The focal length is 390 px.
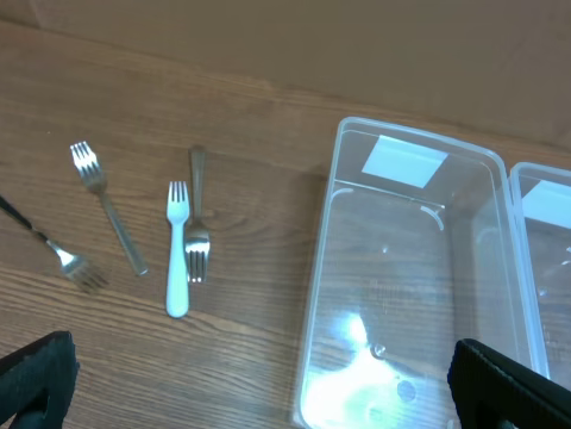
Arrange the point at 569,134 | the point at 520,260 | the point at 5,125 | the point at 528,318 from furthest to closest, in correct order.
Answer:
the point at 569,134
the point at 5,125
the point at 520,260
the point at 528,318

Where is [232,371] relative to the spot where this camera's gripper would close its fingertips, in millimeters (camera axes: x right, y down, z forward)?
(-44, 114, 266)

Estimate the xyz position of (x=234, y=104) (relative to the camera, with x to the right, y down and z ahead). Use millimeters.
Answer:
(-73, -158, 554)

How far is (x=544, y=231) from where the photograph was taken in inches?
19.95

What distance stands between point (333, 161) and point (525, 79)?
33.2cm

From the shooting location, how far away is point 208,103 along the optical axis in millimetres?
547

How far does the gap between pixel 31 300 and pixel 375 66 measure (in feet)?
1.67

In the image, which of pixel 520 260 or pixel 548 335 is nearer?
pixel 520 260

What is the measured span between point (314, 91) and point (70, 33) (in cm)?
38.8

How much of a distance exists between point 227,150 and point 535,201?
0.38 m

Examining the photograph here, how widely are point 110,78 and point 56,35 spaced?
132 mm

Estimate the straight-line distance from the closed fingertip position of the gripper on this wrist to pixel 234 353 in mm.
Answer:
296

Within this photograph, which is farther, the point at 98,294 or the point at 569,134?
the point at 569,134

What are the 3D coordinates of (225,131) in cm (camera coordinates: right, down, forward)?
(-8.2, -11.2, 52.2)

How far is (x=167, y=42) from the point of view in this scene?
0.56m

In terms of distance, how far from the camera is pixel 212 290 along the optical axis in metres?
0.40

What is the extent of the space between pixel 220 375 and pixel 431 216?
1.053 feet

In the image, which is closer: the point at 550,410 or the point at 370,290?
the point at 550,410

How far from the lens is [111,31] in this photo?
0.56m

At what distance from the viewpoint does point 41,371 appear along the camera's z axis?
78 millimetres

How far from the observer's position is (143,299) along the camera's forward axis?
15.05 inches

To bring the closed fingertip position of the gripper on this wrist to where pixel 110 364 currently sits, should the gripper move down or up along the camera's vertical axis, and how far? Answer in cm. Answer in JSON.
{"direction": "down", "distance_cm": 10.4}

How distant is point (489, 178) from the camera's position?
0.43m

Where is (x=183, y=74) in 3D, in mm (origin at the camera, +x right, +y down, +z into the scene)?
(-153, -209, 571)

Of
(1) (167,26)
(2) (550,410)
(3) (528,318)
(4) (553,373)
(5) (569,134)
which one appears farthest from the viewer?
(5) (569,134)

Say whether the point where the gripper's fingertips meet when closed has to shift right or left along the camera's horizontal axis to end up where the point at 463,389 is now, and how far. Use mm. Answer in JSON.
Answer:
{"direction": "right", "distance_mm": 47}

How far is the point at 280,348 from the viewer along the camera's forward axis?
1.246 ft
